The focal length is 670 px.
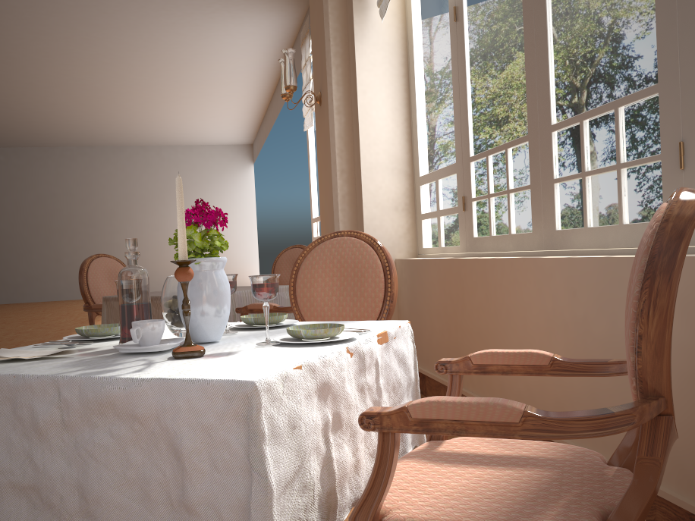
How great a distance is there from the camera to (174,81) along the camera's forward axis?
38.8 feet

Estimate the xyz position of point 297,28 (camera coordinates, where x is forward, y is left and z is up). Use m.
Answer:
(9.36, 0.70, 3.21)

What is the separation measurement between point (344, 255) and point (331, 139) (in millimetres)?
2352

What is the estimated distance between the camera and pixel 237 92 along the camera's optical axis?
12825mm

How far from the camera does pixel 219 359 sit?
1.16 metres

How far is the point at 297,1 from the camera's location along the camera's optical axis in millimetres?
8395

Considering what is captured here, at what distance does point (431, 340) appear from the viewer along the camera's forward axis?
3.74 m

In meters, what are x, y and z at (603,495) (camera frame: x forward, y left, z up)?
(1.09, -0.42, -0.39)

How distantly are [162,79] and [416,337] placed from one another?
9163 mm

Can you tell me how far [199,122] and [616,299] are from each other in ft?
47.2

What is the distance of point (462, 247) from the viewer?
142 inches

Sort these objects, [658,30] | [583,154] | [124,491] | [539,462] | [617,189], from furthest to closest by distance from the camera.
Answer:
[583,154] > [617,189] > [658,30] > [539,462] > [124,491]

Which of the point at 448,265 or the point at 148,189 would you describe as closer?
the point at 448,265

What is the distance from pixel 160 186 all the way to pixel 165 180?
216mm

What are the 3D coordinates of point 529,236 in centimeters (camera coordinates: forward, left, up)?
(286, -78, 10)

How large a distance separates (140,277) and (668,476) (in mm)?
1481

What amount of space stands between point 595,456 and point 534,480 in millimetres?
189

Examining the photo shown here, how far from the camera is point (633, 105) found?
2147 millimetres

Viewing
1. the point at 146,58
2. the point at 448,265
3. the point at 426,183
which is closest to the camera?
the point at 448,265

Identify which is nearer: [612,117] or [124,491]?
[124,491]

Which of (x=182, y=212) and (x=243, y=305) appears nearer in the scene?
(x=182, y=212)

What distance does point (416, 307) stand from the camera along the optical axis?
396 centimetres

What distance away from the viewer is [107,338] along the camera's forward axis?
1592 millimetres
